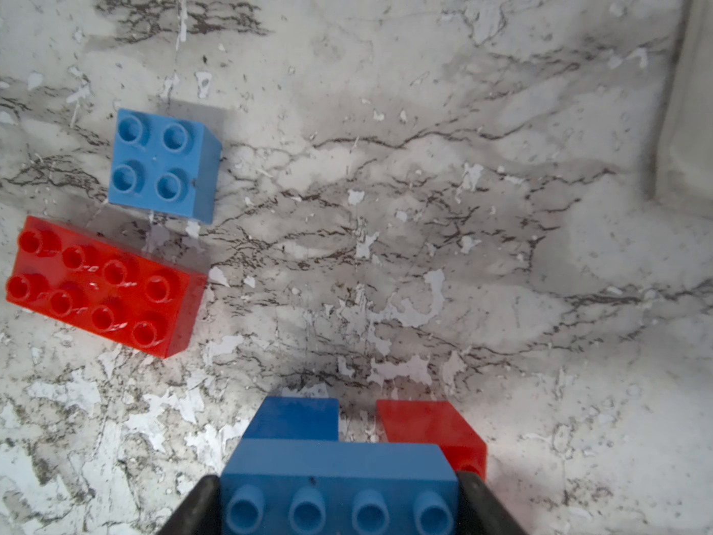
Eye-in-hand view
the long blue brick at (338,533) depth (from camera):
8.5 cm.
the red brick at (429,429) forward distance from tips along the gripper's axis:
2.8 cm.
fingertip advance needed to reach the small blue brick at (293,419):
3.1 cm.
